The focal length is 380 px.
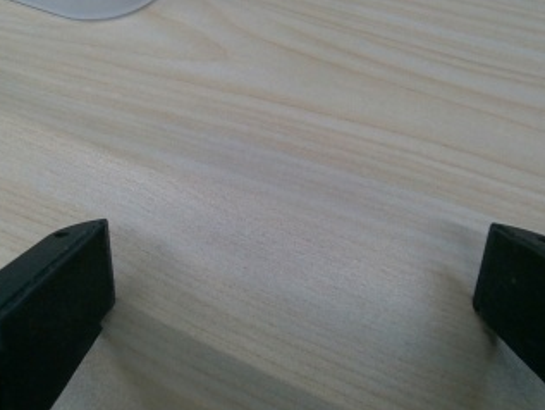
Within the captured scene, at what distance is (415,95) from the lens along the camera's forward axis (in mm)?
169

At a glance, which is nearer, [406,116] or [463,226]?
[463,226]

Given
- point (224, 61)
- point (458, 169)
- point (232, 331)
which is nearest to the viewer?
point (232, 331)

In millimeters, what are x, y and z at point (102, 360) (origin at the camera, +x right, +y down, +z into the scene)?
(-55, 51, 119)

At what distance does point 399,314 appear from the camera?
127mm

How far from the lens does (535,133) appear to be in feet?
0.527

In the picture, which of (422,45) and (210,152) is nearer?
(210,152)

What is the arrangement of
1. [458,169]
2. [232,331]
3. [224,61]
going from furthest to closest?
[224,61], [458,169], [232,331]

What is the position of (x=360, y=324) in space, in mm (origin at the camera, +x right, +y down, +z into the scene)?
(29, 40, 126)

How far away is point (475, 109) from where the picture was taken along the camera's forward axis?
0.166 meters

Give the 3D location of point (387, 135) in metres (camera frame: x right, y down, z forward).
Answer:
(0.048, -0.029, 0.159)

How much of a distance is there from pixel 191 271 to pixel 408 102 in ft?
0.385

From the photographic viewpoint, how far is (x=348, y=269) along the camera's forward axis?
0.134 meters

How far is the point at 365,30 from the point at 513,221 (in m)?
0.111

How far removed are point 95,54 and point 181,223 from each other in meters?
0.104

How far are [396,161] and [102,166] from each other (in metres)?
0.120

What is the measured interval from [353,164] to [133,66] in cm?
11.3

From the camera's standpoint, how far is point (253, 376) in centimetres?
11.8

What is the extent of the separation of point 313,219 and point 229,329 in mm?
50

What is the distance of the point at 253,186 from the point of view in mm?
147

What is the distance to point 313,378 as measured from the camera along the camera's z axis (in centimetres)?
11.8

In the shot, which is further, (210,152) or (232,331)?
(210,152)

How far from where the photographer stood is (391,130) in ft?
0.526
